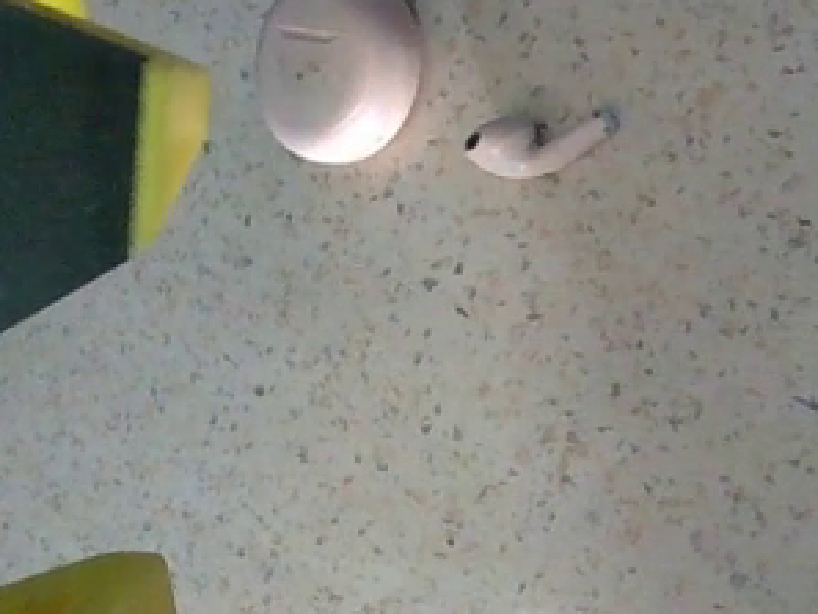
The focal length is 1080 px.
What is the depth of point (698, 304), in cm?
21.7
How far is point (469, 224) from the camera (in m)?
0.256
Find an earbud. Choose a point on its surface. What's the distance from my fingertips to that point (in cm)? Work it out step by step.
Where the fingertips would meet: at (496, 604), depth: about 9.3 cm
Earbud: at (516, 150), depth: about 23.6 cm
Forward = object depth - fingertip depth = 23.6 - 9.3 = 14.3 cm
Right of the fingertips: about 0.6 cm
Down from the fingertips: about -4.6 cm
Total distance = sqrt(forward^2 + right^2 + down^2) = sqrt(14.3^2 + 0.6^2 + (-4.6)^2) = 15.0 cm
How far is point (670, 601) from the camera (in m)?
0.218
